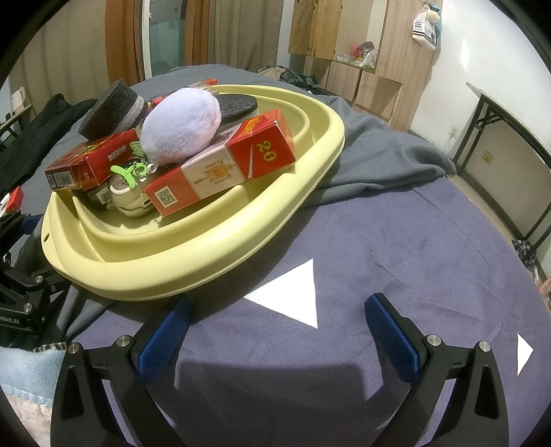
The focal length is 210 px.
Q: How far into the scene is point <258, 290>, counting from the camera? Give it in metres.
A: Point <258, 290> sits 0.122 m from the camera.
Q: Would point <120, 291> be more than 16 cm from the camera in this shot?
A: no
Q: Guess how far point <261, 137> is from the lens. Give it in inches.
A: From where the picture was taken, point <261, 137> is about 3.9 in away.
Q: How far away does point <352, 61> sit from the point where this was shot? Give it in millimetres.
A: Relative to the camera, point <352, 61> sits at a depth of 1334 mm.
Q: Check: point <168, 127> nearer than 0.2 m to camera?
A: yes
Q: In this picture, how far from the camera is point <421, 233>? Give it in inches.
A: Relative to the camera, point <421, 233> sits at a depth of 6.1 in.
